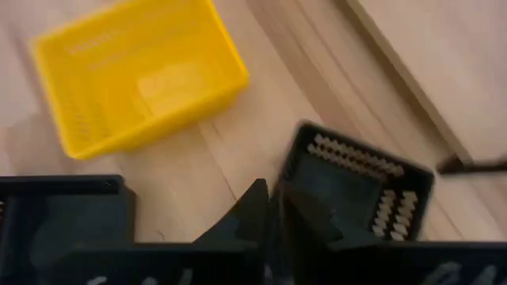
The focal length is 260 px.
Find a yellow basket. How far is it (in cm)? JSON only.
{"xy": [143, 70], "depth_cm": 27.9}
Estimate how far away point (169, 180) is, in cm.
25.6
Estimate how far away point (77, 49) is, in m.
0.241
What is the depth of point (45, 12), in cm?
30.2
